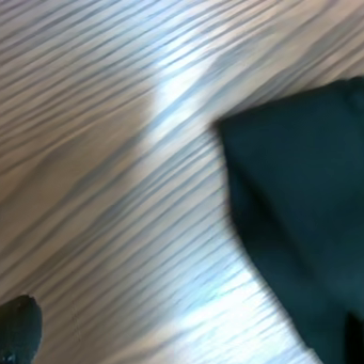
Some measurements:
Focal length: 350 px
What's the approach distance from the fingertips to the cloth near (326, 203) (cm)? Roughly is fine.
8 cm
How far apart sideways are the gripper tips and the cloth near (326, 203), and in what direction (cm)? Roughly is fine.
right: 6 cm
